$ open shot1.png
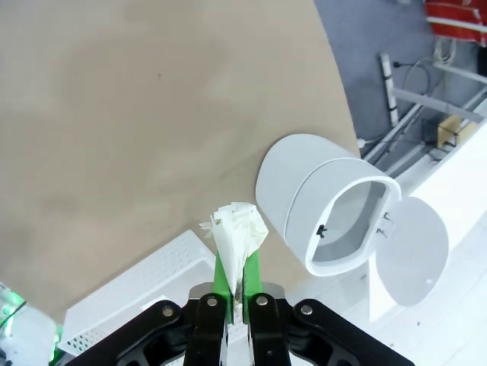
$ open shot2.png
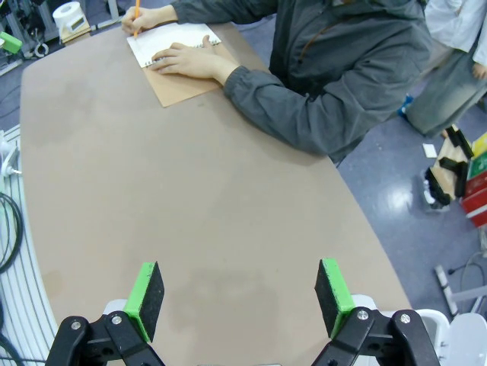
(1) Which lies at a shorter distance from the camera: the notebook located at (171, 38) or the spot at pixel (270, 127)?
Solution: spot at pixel (270, 127)
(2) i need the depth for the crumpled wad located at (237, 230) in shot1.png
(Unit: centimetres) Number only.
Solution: 12.8
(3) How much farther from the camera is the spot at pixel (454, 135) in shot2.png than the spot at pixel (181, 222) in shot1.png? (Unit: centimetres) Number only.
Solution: 141.8
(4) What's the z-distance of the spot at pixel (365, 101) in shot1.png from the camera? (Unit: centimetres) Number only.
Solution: 149.7
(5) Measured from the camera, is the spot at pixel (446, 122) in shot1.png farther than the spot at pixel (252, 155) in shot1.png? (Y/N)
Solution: Y
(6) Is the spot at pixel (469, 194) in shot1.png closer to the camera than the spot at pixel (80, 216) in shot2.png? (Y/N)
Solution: N
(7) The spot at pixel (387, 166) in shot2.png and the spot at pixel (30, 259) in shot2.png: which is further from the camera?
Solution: spot at pixel (387, 166) in shot2.png
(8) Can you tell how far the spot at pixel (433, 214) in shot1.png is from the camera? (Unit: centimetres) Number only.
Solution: 23.4
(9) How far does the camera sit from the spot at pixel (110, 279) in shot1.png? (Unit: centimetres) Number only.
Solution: 36.7
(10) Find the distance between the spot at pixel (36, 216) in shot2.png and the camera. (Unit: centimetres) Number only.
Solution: 41.3
